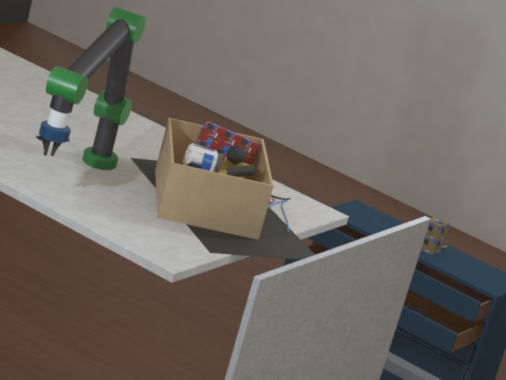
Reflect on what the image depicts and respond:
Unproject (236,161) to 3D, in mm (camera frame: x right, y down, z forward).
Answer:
(-51, -84, 5224)

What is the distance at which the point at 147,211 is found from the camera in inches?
198.18

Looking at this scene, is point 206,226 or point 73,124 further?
point 73,124

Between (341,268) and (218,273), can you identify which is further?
(218,273)

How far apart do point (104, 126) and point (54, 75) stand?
49.3 cm

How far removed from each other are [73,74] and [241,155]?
26.70 inches

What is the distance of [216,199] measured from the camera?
499.9cm

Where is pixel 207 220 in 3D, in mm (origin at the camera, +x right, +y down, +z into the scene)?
(-130, 87, 5021)

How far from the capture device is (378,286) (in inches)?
203.59

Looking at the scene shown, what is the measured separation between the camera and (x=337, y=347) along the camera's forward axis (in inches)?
200.85

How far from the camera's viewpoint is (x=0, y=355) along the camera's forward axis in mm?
6056

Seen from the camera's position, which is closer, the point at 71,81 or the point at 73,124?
the point at 71,81

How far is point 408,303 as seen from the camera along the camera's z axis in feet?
21.746

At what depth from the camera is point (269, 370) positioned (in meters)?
4.776

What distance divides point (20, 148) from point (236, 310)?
189.3cm

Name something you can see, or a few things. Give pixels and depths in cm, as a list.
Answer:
- box (224,141): 526.9 cm
- jar (202,158): 508.7 cm

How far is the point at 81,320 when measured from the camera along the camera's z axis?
6.479 m

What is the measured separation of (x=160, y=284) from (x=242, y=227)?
6.492 feet
